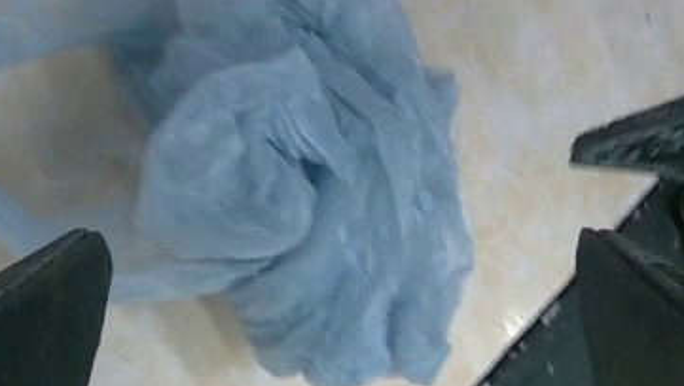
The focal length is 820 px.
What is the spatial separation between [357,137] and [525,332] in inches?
8.20

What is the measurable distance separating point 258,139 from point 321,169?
2.5 centimetres

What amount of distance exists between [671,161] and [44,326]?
0.165m

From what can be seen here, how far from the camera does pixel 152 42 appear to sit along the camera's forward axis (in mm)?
301

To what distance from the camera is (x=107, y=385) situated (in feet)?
0.962

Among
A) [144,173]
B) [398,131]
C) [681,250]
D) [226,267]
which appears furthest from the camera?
[681,250]

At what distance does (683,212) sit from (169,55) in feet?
1.190

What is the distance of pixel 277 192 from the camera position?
238 mm

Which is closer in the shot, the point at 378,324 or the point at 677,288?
the point at 677,288

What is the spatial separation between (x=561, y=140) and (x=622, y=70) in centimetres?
7.5

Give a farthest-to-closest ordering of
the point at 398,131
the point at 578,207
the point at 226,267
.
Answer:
the point at 578,207 → the point at 398,131 → the point at 226,267

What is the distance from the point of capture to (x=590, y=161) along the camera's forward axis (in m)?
0.217

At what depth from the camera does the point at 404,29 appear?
0.980 feet

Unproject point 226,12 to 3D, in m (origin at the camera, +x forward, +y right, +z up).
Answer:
(0.261, -0.037, 0.059)

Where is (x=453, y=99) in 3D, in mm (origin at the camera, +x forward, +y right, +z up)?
(340, 46, 39)

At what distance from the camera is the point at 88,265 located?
138 millimetres

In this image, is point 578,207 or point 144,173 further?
point 578,207

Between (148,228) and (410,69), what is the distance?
0.117 m

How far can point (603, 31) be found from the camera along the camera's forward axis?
1.564ft

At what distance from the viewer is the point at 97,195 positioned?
294 millimetres

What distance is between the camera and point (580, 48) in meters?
0.463

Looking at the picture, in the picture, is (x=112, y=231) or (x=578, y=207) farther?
(x=578, y=207)

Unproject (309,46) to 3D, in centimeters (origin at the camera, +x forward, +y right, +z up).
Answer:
(27.1, -1.1, 4.9)
